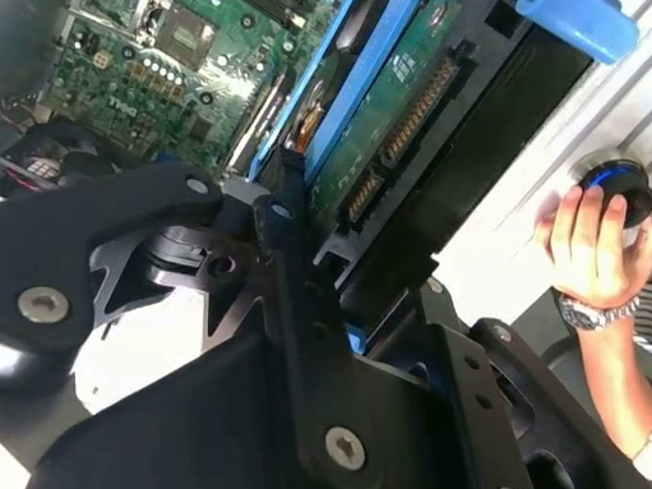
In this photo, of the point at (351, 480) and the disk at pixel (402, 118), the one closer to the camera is the point at (351, 480).
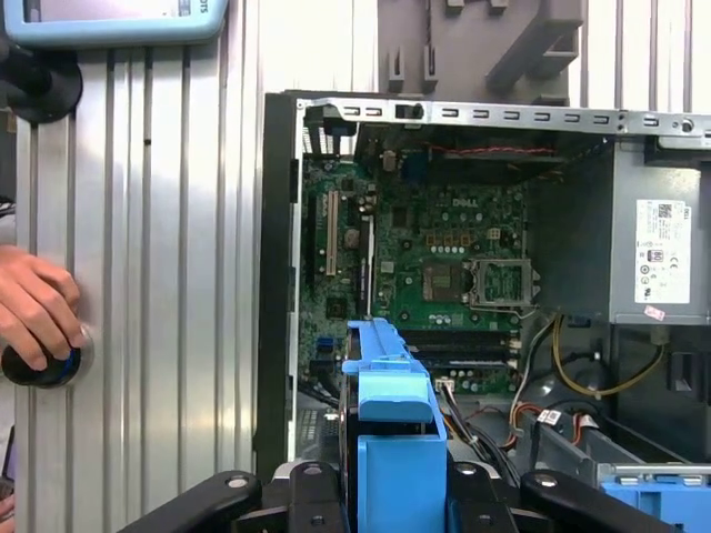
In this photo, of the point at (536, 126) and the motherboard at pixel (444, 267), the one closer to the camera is the point at (536, 126).
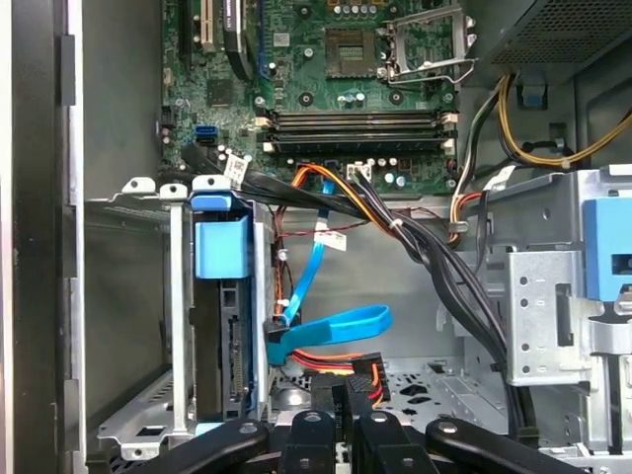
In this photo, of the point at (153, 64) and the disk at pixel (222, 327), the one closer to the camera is the disk at pixel (222, 327).
